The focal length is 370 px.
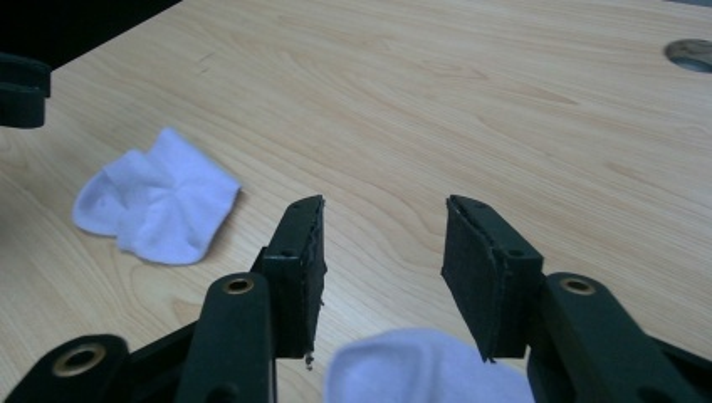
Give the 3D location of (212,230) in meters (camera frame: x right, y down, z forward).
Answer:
(-0.090, 0.019, 0.229)

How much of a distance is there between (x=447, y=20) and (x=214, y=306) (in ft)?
1.253

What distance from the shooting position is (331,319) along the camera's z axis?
7.62 inches

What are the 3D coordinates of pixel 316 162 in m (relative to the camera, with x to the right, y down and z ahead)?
(-0.028, -0.028, 0.267)

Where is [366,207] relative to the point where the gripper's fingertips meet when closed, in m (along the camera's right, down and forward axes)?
(-0.001, -0.002, 0.124)

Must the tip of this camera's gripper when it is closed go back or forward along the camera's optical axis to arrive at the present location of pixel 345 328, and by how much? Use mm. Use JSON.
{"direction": "forward", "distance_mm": 78}

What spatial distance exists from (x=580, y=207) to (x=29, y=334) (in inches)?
13.04

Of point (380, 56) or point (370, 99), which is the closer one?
point (370, 99)

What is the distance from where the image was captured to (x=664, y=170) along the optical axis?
22.7 centimetres

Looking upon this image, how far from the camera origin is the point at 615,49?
0.308 m

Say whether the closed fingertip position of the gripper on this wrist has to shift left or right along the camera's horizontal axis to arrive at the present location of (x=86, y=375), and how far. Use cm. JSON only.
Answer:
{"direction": "left", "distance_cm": 4.6}

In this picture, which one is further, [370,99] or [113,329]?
[370,99]

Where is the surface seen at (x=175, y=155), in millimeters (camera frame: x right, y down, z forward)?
(-128, -33, 259)

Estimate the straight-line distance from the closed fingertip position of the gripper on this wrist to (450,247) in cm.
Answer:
2.3

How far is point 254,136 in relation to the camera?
0.292 meters

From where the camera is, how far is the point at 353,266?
0.695 feet

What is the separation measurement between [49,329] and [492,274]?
252mm

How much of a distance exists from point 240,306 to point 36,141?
37.7 centimetres

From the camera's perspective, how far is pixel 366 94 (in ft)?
1.012

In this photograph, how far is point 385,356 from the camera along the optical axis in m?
0.173

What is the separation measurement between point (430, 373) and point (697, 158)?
0.722ft

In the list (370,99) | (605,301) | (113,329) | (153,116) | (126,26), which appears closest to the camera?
(605,301)

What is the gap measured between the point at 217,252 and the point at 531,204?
0.646ft

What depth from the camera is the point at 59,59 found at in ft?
1.536

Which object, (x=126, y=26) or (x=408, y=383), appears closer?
(x=408, y=383)

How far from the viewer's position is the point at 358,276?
20.8 cm

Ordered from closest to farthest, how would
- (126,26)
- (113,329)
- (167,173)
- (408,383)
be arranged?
(408,383) → (113,329) → (167,173) → (126,26)
